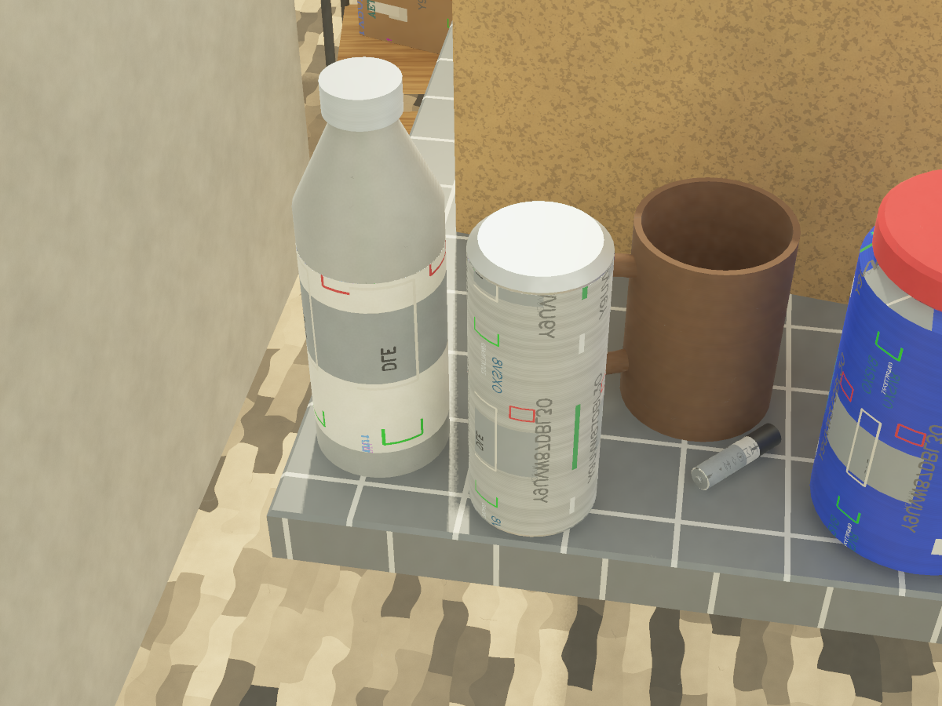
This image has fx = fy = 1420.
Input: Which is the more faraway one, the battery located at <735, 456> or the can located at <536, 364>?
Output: The battery
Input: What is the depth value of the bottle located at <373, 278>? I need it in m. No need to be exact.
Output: ~0.53 meters
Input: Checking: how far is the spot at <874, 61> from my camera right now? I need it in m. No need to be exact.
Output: ~0.60 meters
